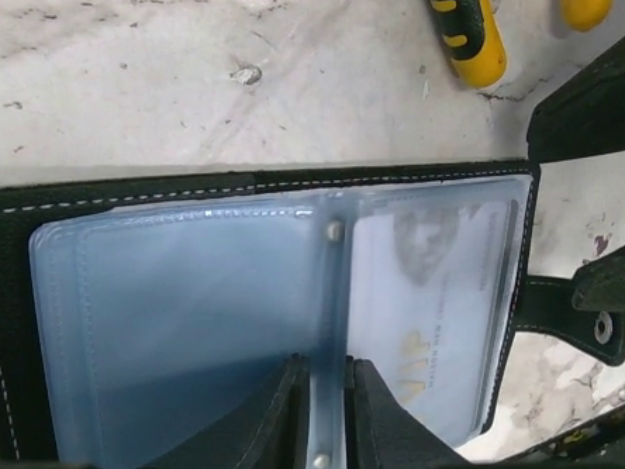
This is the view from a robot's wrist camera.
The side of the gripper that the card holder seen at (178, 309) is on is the left.
